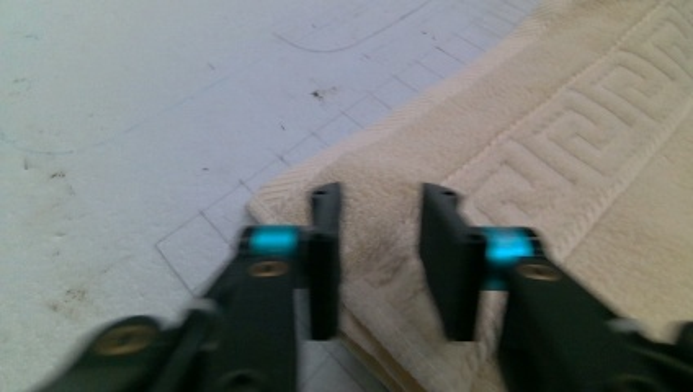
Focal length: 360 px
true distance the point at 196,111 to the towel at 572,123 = 184 mm
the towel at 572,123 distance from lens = 177 mm
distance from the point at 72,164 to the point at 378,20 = 178 mm
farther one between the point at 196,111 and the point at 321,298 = the point at 196,111
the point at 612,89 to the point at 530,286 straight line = 187 mm
